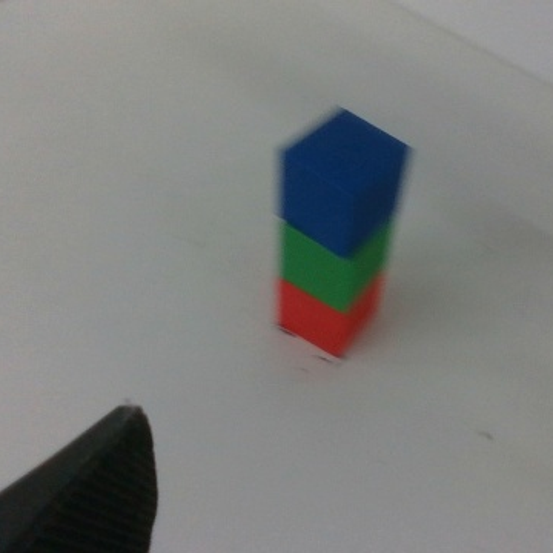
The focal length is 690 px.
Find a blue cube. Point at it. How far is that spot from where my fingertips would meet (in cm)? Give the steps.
Where the fingertips would meet: pixel (361, 467), depth: about 11.9 cm
Blue cube: pixel (344, 162), depth: about 35.8 cm
Forward = object depth - fingertip depth = 35.8 - 11.9 = 23.9 cm
Right of the fingertips: about 0.6 cm
Down from the fingertips: about -9.3 cm
Distance = sqrt(forward^2 + right^2 + down^2) = sqrt(23.9^2 + 0.6^2 + (-9.3)^2) = 25.7 cm
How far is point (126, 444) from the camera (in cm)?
10.4
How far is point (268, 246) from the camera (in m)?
0.518
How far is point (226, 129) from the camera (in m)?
0.597
